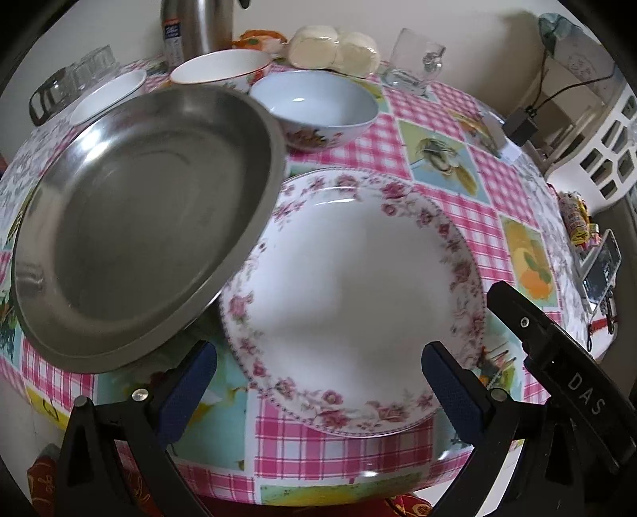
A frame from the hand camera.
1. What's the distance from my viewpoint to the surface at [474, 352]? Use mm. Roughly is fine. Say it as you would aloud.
one hundred thirty-two millimetres
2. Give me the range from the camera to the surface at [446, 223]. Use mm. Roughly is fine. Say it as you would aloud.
one hundred seventy millimetres
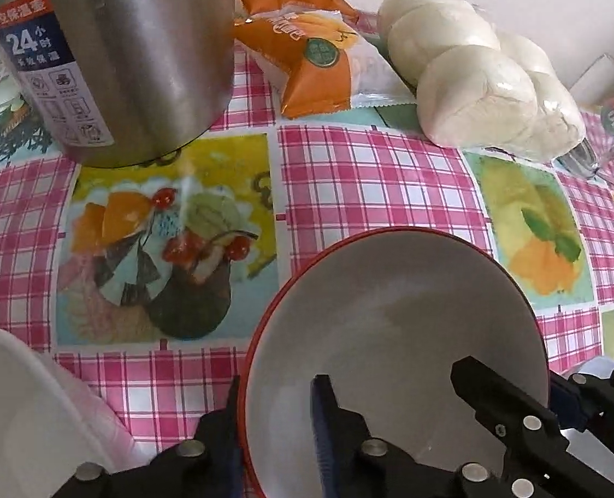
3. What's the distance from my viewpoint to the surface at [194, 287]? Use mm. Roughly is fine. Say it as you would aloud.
one hundred forty-six millimetres
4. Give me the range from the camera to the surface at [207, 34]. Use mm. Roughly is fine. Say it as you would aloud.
one hundred twenty-nine millimetres
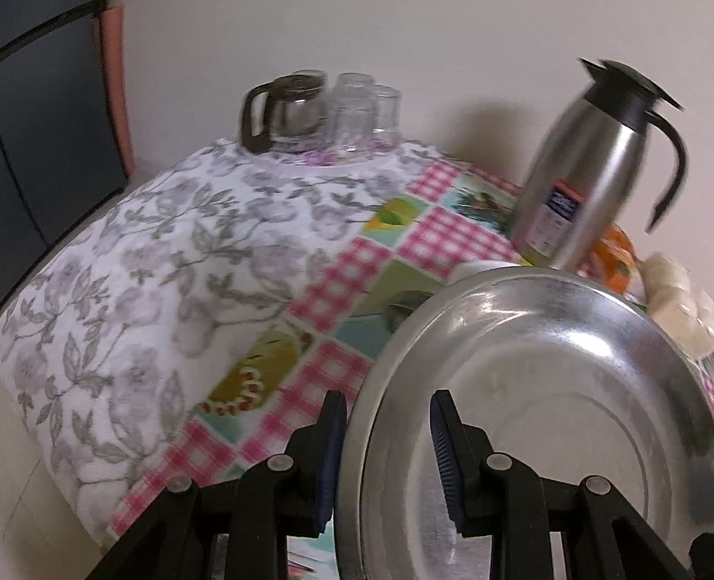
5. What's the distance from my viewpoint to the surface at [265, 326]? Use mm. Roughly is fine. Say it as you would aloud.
two hundred eighty-five millimetres
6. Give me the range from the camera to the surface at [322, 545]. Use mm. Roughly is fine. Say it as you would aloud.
one hundred seventy-six millimetres
